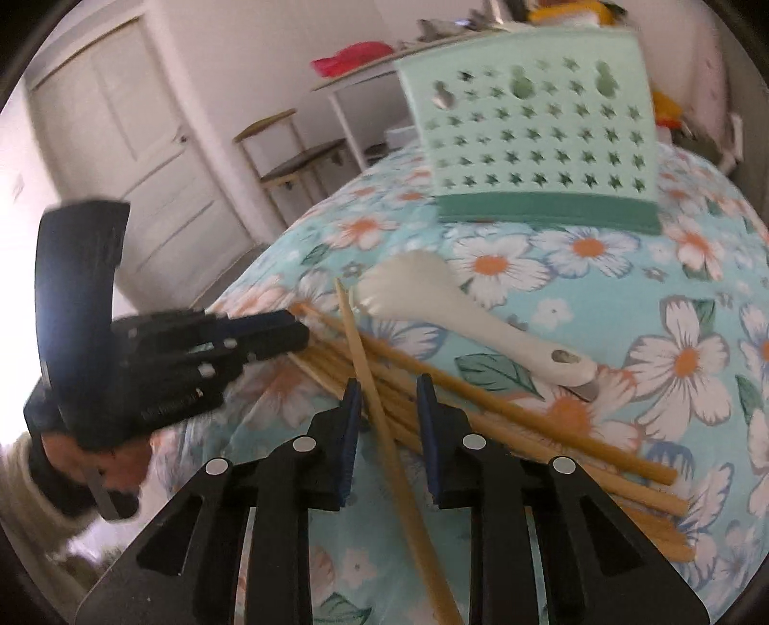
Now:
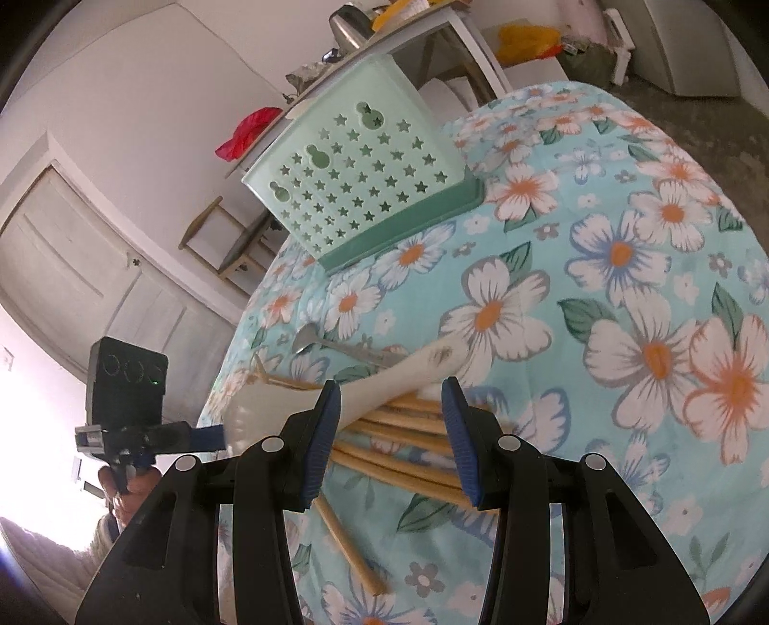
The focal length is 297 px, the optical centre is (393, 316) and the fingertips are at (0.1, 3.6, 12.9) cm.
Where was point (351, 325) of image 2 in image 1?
[492, 295]
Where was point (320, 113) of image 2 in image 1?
[549, 43]
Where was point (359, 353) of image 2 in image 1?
[510, 339]
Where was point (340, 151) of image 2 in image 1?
[551, 92]
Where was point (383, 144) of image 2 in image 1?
[603, 116]
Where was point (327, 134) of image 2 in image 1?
[545, 67]
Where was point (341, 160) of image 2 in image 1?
[545, 102]
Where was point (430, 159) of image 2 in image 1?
[639, 162]
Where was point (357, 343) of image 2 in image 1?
[502, 324]
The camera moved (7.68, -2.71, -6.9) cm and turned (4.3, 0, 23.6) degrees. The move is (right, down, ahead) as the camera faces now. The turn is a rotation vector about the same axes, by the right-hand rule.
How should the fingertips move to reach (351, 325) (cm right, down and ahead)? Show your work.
Match in image 1: (492, 295)
Lens distortion: small
Corrected for the turn = (492, 295) rotated by (-4.3, 0, -23.6) degrees = (479, 279)
Parallax in x = 479 − 351 = 128 px
Pixels from centre = 479 − 393 = 86 px
Depth = (focal length × move right − pixels from centre × move ahead) ÷ parallax = (297 × 7.68 − 86 × (-6.9)) ÷ 128 = (2280.96 − (-593.4)) ÷ 128 = 2874.36 ÷ 128 = 22.5 cm
Right of the camera = (x − centre x) × depth ÷ focal length = (351 − 393) × 22.5 ÷ 297 = -3.2 cm
Down from the camera = (y − centre y) × depth ÷ focal length = (325 − 316) × 22.5 ÷ 297 = 0.7 cm
From the fingertips = (right, down, depth) − fingertips = (-3.2, 0.7, 22.5) − (0.1, 3.6, 12.9) = (-3.3, -2.9, 9.6) cm
Between the fingers? no
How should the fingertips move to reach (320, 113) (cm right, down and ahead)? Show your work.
Match in image 1: (549, 43)
Lens distortion: too large to triangulate
Estimated depth ≈ 17.9 cm
Right of the camera ≈ -5.4 cm
Down from the camera ≈ -15.2 cm
From the fingertips = (right, down, depth) − fingertips = (-5.4, -15.2, 17.9) − (0.1, 3.6, 12.9) = (-5.5, -18.8, 5.0) cm
Between the fingers? no
